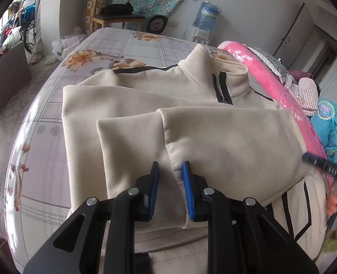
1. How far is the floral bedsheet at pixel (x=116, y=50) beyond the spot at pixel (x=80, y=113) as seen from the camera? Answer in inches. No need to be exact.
5 inches
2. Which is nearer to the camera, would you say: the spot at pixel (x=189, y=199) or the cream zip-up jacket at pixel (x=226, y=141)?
the spot at pixel (x=189, y=199)
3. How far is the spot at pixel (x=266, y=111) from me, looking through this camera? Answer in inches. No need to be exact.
9 inches
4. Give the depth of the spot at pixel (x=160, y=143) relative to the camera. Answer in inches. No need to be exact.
5 inches
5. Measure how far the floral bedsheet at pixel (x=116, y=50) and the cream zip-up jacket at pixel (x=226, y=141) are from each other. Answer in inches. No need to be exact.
12 inches
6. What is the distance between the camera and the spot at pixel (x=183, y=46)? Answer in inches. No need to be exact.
15 inches
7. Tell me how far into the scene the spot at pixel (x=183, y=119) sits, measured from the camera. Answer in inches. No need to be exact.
6 inches
